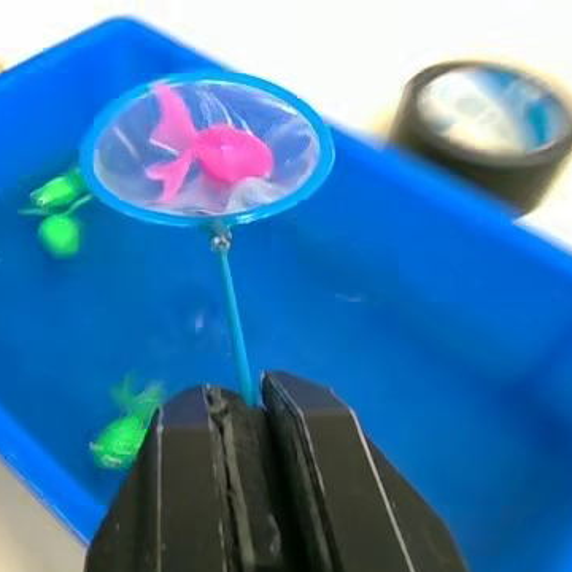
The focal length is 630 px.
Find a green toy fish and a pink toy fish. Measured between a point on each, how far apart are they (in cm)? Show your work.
Green toy fish: pixel (116, 448), depth ≈ 25.1 cm
Pink toy fish: pixel (229, 154), depth ≈ 19.1 cm
Difference across the image ≈ 10.6 cm
Depth difference = 25.1 - 19.1 = 6.0 cm
Distance = √(difference across the image² + depth difference²) = √(10.6² + 6.0²) = 12.2 cm
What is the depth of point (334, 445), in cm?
6.7
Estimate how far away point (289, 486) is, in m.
0.07
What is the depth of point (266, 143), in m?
0.20
